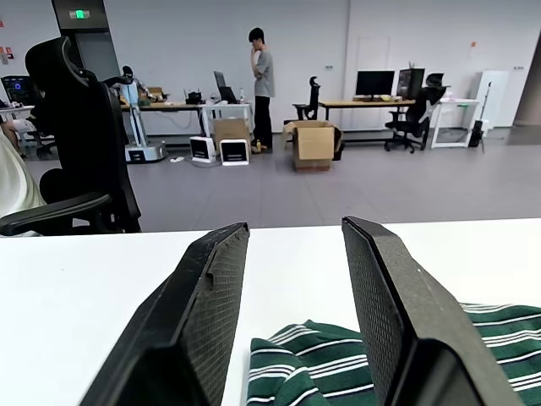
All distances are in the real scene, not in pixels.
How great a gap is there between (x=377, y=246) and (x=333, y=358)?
0.195m

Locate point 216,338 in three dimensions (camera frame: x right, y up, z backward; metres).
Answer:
(-0.016, -0.031, -0.065)

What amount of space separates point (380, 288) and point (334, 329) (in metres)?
0.213

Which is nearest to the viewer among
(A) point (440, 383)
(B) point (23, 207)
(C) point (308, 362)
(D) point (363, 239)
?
(A) point (440, 383)

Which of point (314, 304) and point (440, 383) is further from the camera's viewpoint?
point (314, 304)

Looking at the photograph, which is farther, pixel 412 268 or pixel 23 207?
pixel 23 207

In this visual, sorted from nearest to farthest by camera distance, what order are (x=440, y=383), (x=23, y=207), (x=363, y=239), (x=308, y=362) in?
(x=440, y=383) < (x=363, y=239) < (x=308, y=362) < (x=23, y=207)

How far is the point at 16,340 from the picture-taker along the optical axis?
0.883 ft

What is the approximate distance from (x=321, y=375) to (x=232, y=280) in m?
0.181

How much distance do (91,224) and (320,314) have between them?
927 millimetres

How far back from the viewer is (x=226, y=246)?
0.076m

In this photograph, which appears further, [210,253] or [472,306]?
[472,306]

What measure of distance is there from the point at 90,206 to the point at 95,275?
2.048 ft

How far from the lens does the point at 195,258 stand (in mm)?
67

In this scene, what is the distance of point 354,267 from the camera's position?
0.083 meters

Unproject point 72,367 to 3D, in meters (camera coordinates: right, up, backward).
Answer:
(-0.201, -0.146, -0.246)

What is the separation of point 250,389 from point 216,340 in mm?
174

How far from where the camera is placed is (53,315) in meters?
0.303

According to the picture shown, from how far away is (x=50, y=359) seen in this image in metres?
0.253

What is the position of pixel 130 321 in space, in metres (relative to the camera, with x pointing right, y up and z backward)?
(-0.033, -0.023, -0.056)

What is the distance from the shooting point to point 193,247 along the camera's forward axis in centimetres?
7.1

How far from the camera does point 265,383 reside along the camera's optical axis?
20.5cm

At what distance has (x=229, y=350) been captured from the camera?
7.5cm
